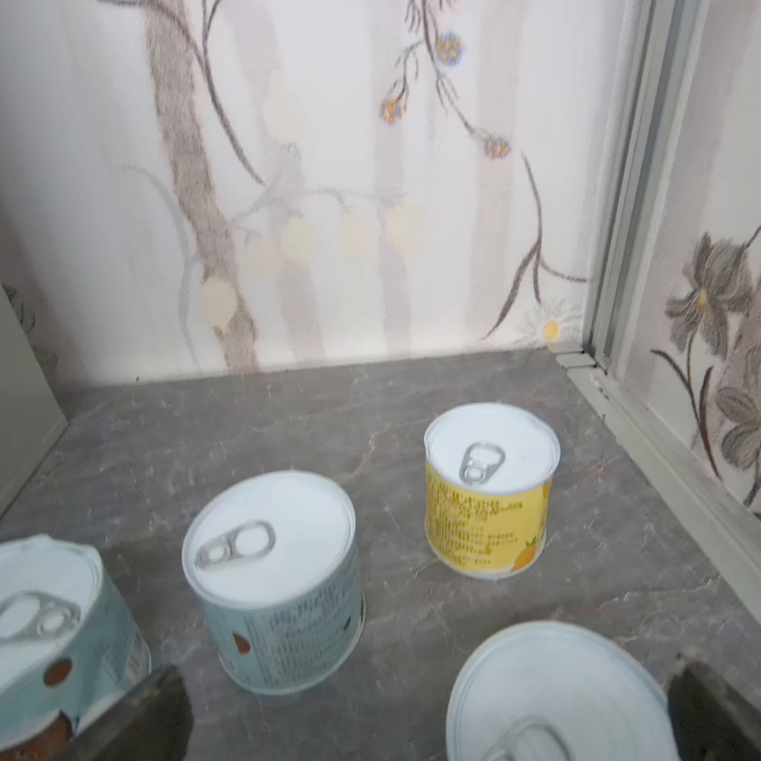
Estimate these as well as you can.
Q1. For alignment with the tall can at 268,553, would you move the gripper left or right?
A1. left

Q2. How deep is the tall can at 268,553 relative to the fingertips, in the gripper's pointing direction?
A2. 4.1 in

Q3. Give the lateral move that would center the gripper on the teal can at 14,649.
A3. left by 5.9 in

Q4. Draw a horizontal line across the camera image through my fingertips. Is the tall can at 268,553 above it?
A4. yes

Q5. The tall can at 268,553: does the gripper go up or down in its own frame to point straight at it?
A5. down

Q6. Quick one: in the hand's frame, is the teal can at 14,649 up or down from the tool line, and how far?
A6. down by 2.5 in

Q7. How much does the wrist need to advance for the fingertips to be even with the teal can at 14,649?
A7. 2.5 in

